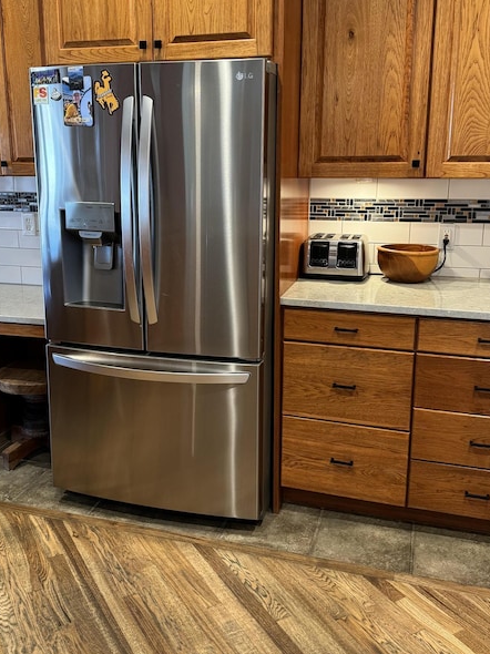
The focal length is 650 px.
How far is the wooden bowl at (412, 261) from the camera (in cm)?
266.4
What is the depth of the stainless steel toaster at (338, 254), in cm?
272.3
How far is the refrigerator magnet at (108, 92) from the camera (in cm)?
228.3
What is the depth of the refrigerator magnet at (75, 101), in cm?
233.0
